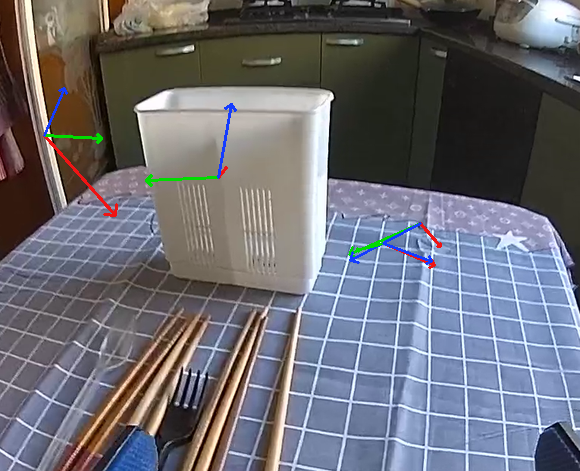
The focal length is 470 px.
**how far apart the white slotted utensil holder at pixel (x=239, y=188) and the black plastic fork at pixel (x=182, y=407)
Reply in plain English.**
Around 0.16 m.

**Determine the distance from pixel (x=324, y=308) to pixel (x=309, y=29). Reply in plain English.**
approx 1.58 m

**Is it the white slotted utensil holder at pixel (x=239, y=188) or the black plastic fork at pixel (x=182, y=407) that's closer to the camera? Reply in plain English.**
I'd say the black plastic fork.

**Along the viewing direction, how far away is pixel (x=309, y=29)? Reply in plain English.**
Looks like 1.70 m.

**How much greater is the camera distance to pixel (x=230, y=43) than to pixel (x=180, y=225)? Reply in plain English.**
Pixel (x=230, y=43) is 1.32 m farther back.

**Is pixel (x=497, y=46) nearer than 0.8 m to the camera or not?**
Nope.

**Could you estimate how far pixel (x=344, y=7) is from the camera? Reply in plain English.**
I'd say 1.91 m.

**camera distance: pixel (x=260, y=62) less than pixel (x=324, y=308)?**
Nope.

